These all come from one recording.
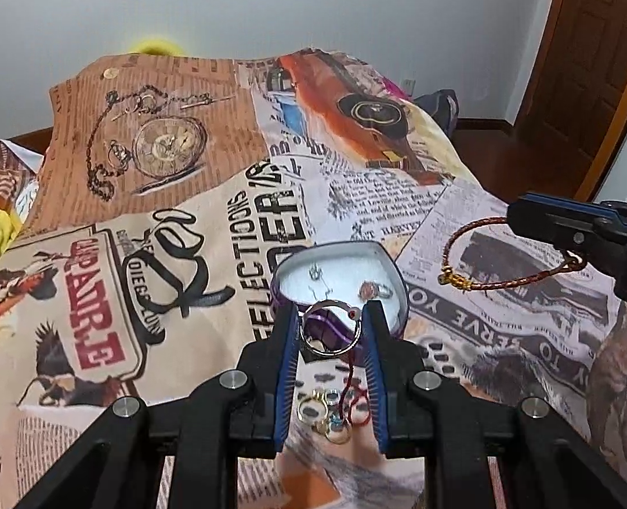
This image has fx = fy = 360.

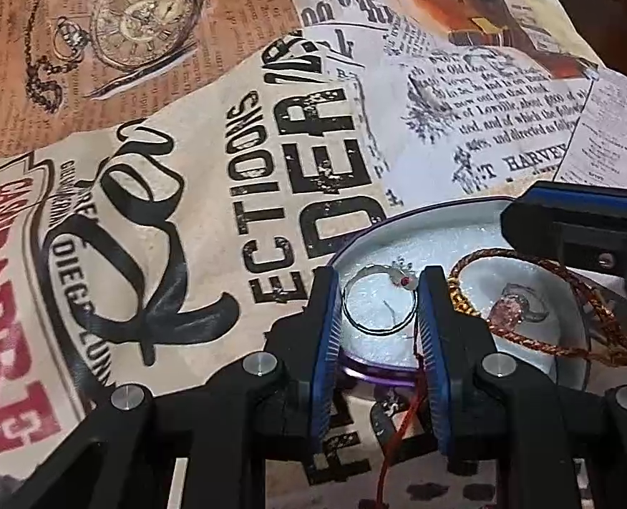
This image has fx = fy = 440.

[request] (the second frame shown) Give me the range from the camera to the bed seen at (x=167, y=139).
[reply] The bed seen at (x=167, y=139) sits about 10.3 in away.
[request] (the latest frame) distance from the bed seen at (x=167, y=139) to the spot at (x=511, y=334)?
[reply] About 8.8 in.
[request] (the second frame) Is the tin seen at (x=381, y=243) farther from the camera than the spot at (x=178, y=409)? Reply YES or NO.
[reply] YES
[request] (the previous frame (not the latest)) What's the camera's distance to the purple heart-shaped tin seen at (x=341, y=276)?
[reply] That's 10.7 in.
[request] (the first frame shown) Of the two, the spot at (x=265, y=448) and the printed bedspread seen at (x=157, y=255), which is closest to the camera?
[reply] I'd say the spot at (x=265, y=448).
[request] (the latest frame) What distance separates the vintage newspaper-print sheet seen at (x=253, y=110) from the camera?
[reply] 9.1 in, roughly.
